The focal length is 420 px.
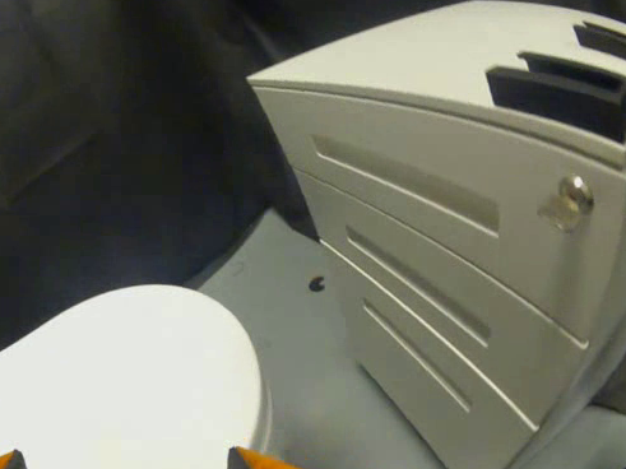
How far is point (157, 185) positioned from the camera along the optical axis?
3.550 ft

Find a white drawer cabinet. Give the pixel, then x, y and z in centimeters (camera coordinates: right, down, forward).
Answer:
(451,242), at (10.1, 0.4, 28.7)

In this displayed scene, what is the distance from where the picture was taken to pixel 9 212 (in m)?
0.802

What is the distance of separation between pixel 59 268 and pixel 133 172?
355 mm

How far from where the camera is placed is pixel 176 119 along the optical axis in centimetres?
108.6

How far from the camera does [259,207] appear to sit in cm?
138.5

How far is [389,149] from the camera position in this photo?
0.292m

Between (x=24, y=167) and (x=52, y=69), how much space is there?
0.300 meters

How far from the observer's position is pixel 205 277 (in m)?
1.229

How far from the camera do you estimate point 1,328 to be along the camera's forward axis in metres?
0.835

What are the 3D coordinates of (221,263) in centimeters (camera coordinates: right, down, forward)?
(-28.4, 10.2, 127.2)

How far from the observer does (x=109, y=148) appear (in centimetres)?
95.8

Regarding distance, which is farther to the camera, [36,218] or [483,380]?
[36,218]

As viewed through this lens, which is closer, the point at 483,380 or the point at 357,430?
the point at 483,380

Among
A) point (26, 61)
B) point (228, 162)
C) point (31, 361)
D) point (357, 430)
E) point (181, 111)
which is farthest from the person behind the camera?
point (228, 162)

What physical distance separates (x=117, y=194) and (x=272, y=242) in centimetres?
47.2

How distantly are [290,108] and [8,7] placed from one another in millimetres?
892

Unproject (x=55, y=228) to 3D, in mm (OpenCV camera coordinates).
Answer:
(-628, -29, 893)
